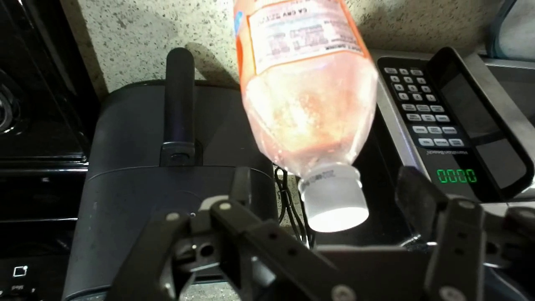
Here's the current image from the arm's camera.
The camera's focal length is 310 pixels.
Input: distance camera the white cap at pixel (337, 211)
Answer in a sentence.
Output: By my estimate, the white cap at pixel (337, 211) is 0.149 meters from the camera.
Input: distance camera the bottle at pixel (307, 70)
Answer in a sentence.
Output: By my estimate, the bottle at pixel (307, 70) is 0.158 meters from the camera.
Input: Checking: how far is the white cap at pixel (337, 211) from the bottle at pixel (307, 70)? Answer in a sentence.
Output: The direct distance between the white cap at pixel (337, 211) and the bottle at pixel (307, 70) works out to 0.073 meters.
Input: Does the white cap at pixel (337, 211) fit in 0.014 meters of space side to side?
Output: no
